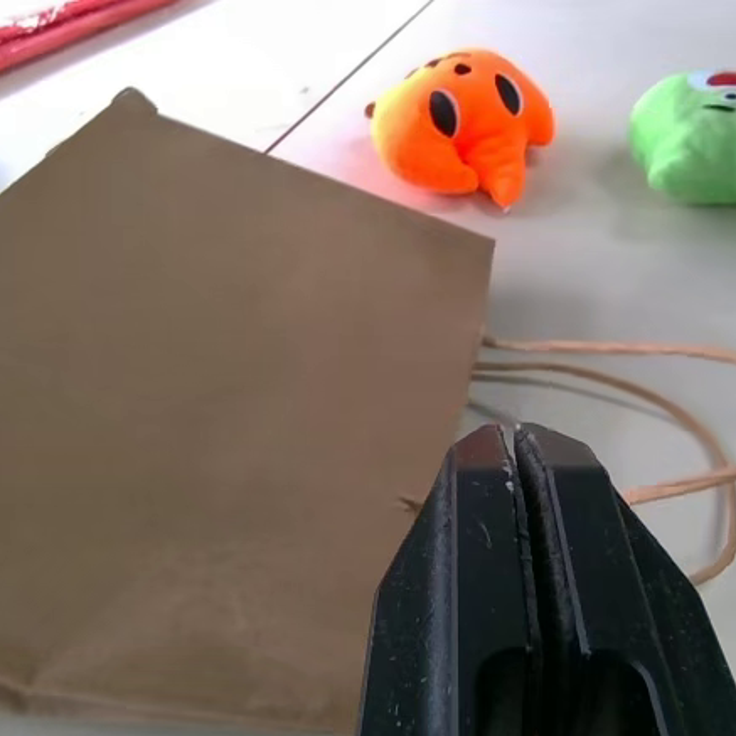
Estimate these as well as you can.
Query: How far away does the orange toy sit from the point where this was shot?
[a] 0.308 m
[b] 0.628 m
Result: a
Query: Tell me if the orange toy would slide into a 0.037 m opening without touching the sides.
[a] Yes
[b] No
Result: b
